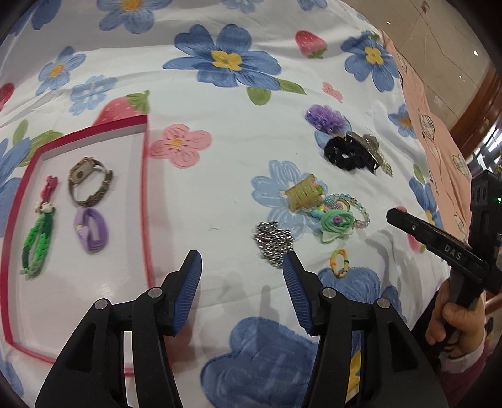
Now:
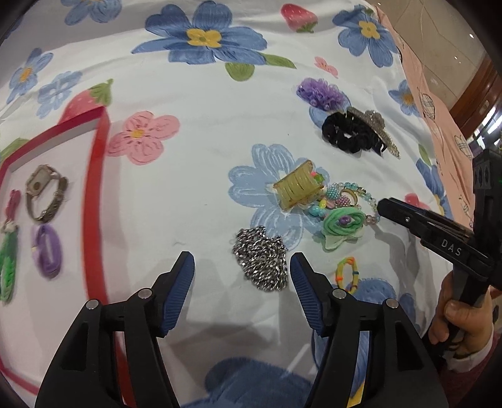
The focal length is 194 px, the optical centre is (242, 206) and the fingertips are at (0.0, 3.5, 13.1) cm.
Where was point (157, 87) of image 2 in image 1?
[190, 104]
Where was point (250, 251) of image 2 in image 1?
[267, 238]
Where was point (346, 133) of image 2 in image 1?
[344, 154]
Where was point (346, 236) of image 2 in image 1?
[339, 233]
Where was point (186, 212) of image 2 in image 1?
[219, 207]
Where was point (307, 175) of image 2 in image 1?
[310, 185]
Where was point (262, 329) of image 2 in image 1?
[275, 295]
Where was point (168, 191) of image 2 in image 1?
[205, 190]
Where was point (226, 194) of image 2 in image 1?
[249, 195]
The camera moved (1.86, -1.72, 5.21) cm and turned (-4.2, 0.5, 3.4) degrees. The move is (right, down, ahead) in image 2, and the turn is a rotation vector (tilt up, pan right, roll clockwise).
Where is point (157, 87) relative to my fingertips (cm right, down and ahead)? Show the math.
Match in image 1: (190, 104)
Lens distortion: too large to triangulate
Estimated depth ≈ 20.7 cm
Right of the camera ≈ -11.3 cm
Down from the camera ≈ -16.0 cm
From the fingertips = (right, down, depth) - fingertips = (-11.3, -16.0, 20.7) - (0.0, 3.5, 13.1) = (-11.3, -19.5, 7.6) cm
Would closing now pinch that exact spot? no
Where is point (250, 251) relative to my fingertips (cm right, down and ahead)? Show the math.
Match in image 1: (267, 238)
Lens distortion: small
Without the rotation = (267, 238) rotated by (4.2, -0.5, -3.4) degrees = (266, 222)
Disparity in y = 222 - 251 = -29 px
Pixels from centre = 222 - 206 = 16 px
Depth = (focal length × move down - pixels from centre × move ahead) / disparity = (194 × (-1.72) - 16 × 5.21) / (-29) = (-333.68 - 83.36) / (-29) = -417.04 / (-29) = 14.4 cm
Right of the camera = (x - centre x) × depth / focal length = (250 - 242) × 14.4 / 194 = 0.6 cm
Down from the camera = (y - centre y) × depth / focal length = (251 - 206) × 14.4 / 194 = 3.3 cm
From the fingertips = (right, down, depth) - fingertips = (0.6, 3.3, 14.4) - (0.0, 3.5, 13.1) = (0.6, -0.2, 1.3) cm
Would closing now pinch that exact spot? maybe
